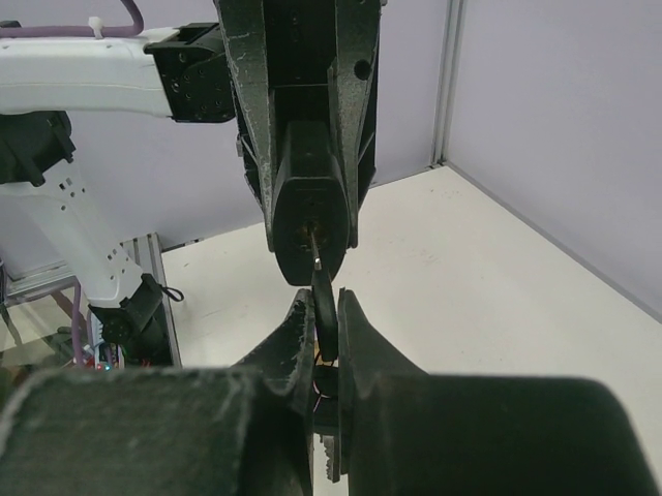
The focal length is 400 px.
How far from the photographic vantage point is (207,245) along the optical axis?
0.83m

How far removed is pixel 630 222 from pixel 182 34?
2.284 ft

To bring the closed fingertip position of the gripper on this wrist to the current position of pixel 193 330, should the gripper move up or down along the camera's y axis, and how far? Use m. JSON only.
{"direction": "down", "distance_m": 0.114}

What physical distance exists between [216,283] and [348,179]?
2.016 ft

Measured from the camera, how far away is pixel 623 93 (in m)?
0.59

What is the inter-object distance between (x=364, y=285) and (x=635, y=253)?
44.8 centimetres

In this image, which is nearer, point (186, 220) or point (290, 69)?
point (290, 69)

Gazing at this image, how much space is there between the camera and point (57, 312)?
80.9cm

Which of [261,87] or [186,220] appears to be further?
[186,220]

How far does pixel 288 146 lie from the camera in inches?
6.27

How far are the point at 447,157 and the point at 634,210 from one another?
0.48 meters

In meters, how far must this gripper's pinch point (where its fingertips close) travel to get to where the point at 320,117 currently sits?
0.09

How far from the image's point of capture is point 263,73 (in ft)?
0.59

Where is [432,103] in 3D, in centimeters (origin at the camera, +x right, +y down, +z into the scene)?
(24.2, -35.6, 96.9)

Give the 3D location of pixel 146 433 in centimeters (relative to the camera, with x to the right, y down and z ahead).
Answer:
(-1.5, 1.4, 3.1)

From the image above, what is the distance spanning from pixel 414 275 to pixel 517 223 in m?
0.27

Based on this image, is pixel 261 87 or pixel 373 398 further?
pixel 261 87

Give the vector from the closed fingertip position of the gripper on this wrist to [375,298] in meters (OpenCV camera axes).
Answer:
(0.076, 0.064, 0.547)

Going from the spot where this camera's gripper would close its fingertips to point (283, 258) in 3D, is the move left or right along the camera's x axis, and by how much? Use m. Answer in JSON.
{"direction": "left", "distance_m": 0.019}

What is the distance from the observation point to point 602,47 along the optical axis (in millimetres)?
601

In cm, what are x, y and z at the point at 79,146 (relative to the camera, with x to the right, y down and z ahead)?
(-45.3, -18.7, 71.3)

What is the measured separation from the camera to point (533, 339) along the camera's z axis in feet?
2.02

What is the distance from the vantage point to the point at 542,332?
24.52 inches

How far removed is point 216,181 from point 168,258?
0.19 m

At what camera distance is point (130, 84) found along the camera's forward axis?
0.31 meters

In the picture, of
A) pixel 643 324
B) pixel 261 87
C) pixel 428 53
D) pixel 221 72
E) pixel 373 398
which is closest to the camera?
pixel 373 398

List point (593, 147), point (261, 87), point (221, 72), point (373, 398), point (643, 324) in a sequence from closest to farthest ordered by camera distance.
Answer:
point (373, 398) < point (261, 87) < point (221, 72) < point (643, 324) < point (593, 147)
